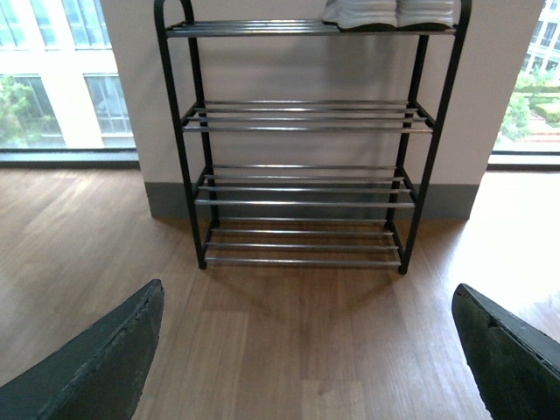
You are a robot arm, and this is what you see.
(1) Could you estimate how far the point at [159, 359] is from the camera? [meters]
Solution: about 0.655 meters
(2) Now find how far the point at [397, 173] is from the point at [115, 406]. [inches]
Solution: about 38.1 inches
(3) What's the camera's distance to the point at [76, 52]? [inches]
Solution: about 51.0 inches
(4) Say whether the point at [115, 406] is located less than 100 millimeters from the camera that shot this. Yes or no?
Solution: yes
